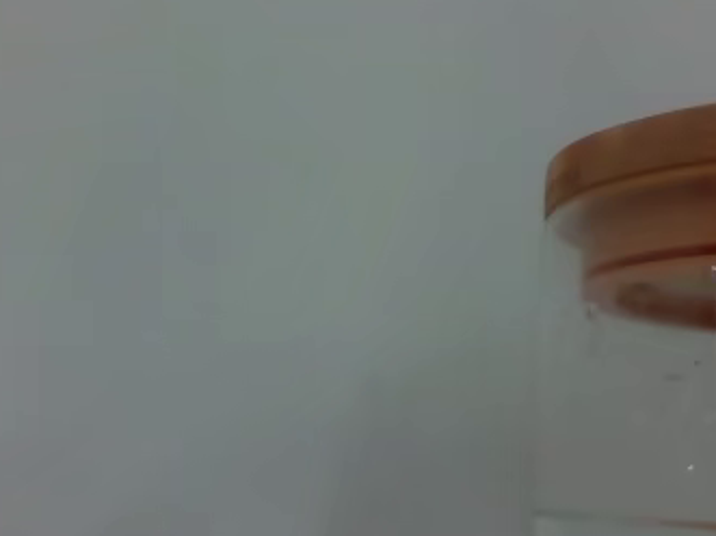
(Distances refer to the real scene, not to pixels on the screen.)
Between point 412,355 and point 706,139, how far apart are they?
0.146 meters

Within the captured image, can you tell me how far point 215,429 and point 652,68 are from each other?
182 mm

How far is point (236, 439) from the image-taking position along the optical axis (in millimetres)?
402

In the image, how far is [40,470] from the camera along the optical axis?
395mm

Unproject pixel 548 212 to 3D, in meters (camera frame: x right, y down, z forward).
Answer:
(0.049, -0.014, 0.345)

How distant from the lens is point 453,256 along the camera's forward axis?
1.373 ft

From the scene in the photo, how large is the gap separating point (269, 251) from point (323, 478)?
0.073m

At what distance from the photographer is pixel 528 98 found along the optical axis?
0.430 meters

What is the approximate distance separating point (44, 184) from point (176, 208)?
0.043 metres

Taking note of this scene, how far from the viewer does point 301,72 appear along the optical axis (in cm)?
42.7

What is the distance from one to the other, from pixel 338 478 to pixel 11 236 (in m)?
0.127

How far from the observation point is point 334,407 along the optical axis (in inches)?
15.99

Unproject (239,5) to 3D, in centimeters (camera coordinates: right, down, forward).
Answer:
(-3.9, -8.6, 43.0)

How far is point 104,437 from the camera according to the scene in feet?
1.306

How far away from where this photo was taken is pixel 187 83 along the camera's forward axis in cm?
42.3

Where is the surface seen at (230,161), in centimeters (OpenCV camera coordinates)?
(-4.1, -3.4, 41.9)

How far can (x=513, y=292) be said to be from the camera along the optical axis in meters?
0.418

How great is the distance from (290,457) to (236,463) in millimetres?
17
